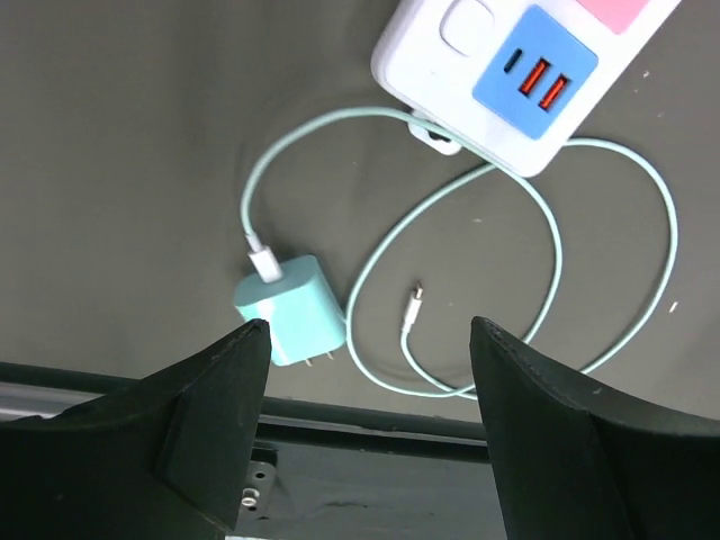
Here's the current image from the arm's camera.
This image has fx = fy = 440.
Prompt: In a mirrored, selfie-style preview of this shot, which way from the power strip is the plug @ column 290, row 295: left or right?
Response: Right

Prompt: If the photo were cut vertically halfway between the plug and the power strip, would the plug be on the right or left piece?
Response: Left

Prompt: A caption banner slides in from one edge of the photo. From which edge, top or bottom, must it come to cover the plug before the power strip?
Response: Bottom

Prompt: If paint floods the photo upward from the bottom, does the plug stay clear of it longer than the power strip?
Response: No

